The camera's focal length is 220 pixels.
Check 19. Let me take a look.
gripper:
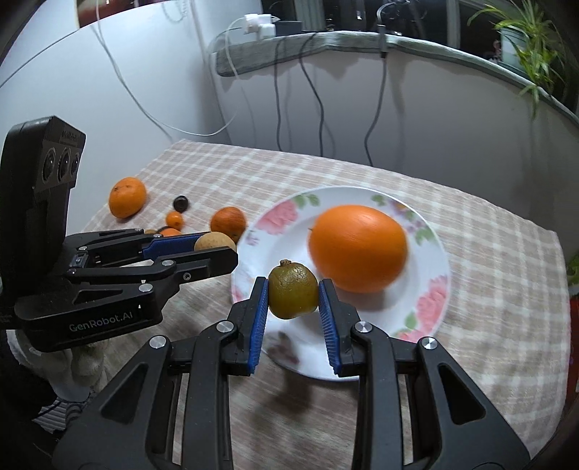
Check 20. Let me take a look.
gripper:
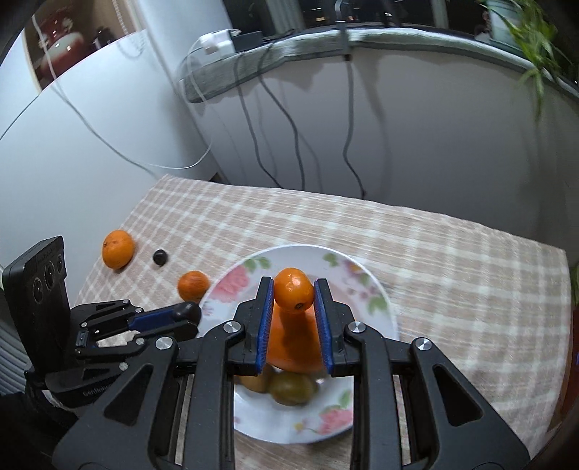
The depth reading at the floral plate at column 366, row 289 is 17 centimetres.
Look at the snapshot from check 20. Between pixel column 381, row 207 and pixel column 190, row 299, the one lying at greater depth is pixel column 381, row 207.
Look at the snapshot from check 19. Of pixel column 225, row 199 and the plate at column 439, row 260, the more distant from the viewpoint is pixel column 225, row 199.
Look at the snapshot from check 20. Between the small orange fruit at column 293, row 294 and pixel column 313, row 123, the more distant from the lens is pixel column 313, row 123.
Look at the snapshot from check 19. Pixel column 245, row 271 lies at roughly 18 centimetres from the camera.
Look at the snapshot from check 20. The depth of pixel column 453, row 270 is 18 centimetres.
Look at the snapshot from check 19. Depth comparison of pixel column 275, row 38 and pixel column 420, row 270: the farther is pixel column 275, row 38.
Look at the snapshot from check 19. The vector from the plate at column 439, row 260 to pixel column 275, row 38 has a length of 49 centimetres.
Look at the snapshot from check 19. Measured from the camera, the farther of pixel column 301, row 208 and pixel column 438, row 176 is pixel column 438, row 176.
